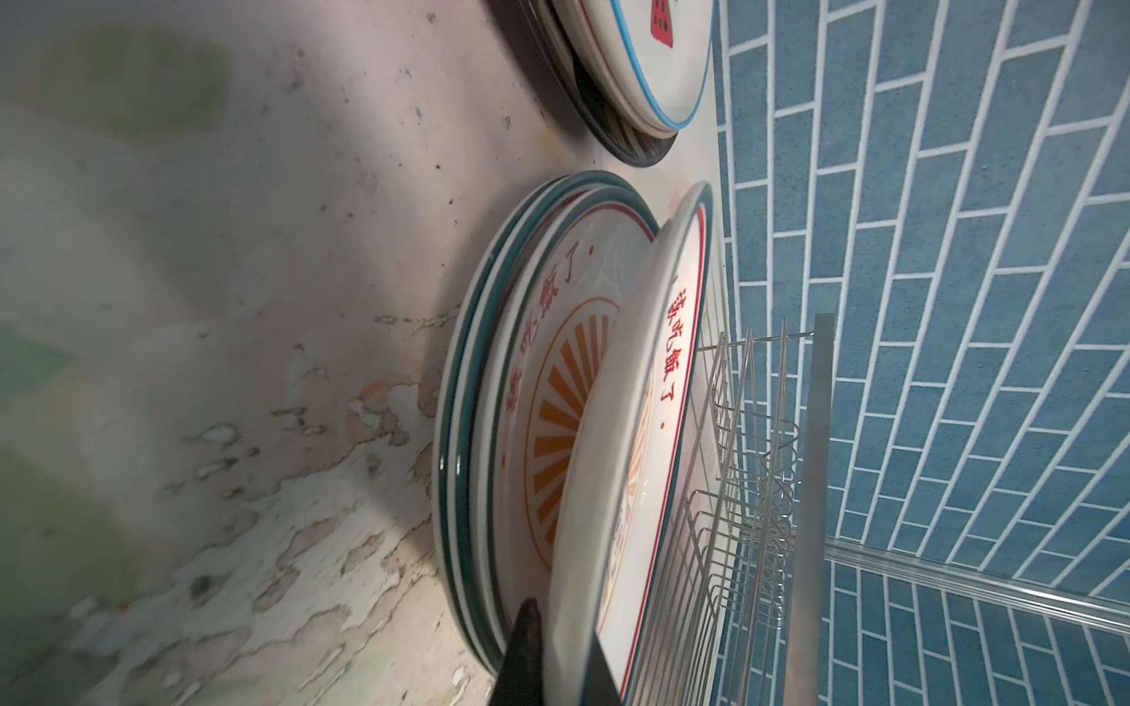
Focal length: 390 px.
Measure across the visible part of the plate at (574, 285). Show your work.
Physical span ~ 12.8 cm
Edge pixels: (486, 584), (604, 188)
Apparent span = sqrt((604 - 486)**2 + (584 - 188)**2) = 413 px
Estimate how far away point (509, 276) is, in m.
0.108
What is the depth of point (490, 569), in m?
0.102
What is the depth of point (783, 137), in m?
0.422
